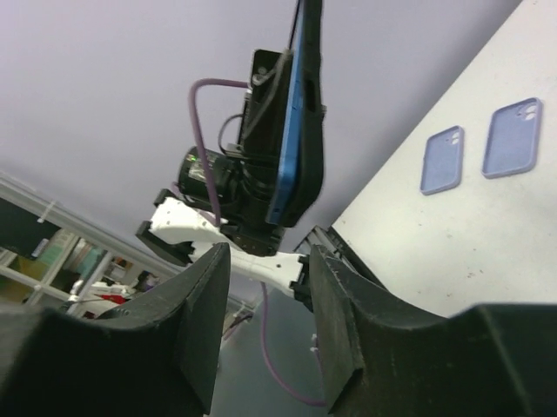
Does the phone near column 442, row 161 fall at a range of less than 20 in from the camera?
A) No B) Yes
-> A
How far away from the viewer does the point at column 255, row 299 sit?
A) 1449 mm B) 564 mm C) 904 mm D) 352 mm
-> C
